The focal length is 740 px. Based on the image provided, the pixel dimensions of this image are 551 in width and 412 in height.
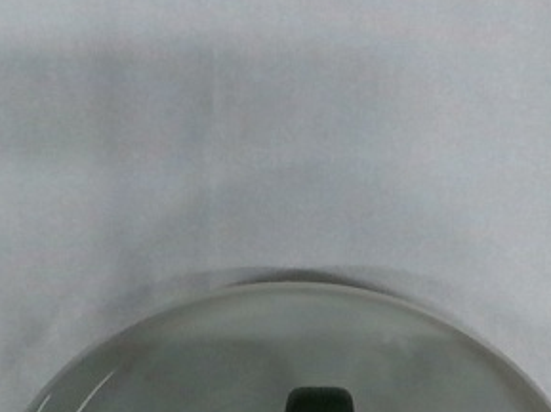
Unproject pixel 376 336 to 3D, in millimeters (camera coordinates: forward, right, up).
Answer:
(212, 30, -38)

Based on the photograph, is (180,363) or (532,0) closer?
(532,0)

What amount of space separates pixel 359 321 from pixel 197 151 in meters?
0.067

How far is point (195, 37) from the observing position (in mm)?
205

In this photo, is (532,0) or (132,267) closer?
(532,0)

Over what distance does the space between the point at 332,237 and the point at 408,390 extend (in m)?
0.050

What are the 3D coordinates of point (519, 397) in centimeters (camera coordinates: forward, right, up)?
(21.1, 7.2, -5.7)

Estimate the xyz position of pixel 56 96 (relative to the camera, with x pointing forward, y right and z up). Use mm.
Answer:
(213, -60, 30)

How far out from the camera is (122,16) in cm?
20.6

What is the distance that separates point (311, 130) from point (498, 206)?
0.058 meters

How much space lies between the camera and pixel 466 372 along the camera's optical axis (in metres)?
0.211

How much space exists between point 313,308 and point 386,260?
25 mm

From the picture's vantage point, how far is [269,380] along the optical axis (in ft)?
0.713

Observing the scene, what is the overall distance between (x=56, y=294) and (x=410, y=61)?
123 millimetres

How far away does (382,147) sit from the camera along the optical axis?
0.206 metres

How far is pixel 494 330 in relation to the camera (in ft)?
0.702

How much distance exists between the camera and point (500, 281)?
0.211 meters

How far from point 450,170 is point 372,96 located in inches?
1.20

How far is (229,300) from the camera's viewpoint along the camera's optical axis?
21.5 cm

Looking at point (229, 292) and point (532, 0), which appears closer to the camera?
point (532, 0)

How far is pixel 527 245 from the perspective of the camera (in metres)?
0.207
